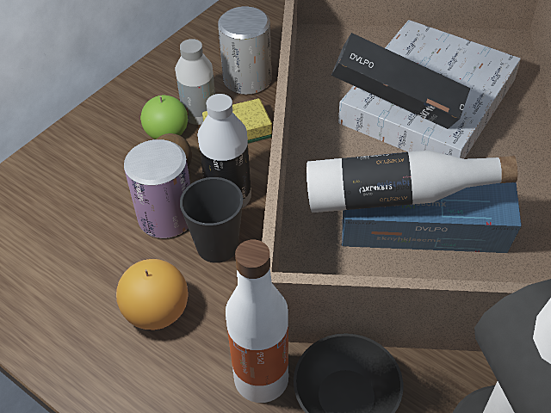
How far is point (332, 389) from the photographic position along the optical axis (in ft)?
2.646

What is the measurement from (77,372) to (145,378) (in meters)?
0.077

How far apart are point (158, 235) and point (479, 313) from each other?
15.80 inches

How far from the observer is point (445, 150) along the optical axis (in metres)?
0.990

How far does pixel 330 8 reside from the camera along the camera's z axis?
1.194 metres

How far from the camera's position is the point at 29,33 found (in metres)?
1.057

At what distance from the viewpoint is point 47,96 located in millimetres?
1143

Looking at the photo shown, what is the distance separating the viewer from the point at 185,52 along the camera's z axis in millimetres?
994

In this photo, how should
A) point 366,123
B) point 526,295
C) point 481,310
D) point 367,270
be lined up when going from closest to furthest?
point 526,295 → point 481,310 → point 367,270 → point 366,123

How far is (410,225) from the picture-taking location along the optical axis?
0.876 meters

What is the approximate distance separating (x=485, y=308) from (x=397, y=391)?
12.5cm

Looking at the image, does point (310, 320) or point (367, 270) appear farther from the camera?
point (367, 270)

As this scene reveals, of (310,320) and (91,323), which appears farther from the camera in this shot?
(91,323)

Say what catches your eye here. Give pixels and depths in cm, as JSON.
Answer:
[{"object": "bowl", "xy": [348, 377], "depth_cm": 81.5}, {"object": "box", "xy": [450, 62], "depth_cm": 108.7}]

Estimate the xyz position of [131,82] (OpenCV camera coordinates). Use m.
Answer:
(-0.221, -0.190, 1.142)

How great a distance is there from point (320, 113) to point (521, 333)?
0.565 metres

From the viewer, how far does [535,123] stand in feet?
3.489

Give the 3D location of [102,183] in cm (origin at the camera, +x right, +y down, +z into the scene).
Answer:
(-23.4, -3.1, 100.9)
